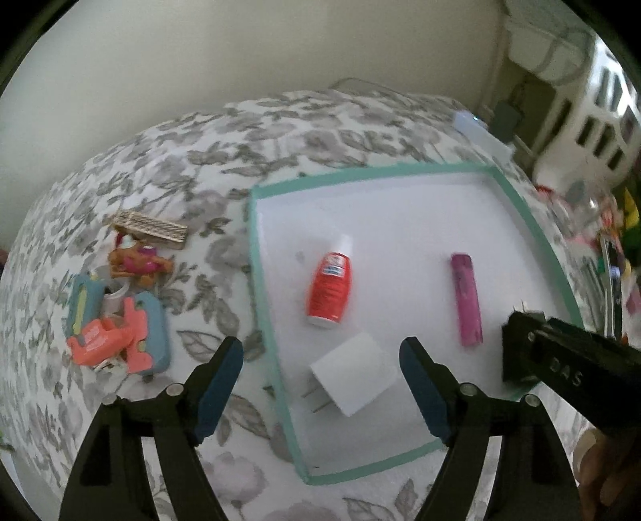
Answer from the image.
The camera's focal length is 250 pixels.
With respect to the pink lighter, is the orange-red glue bottle on the right or the left as seen in the photo? Left
For the white plug adapter to end up at the pink lighter, does it shift right or left? Right
The orange-red glue bottle remains still. In the picture, must the white plug adapter travel down or up to get to it? Up
Is the orange-red glue bottle too wide for the jaws at an opening of 17 mm? Write 1 for yes and 0 for no. 1
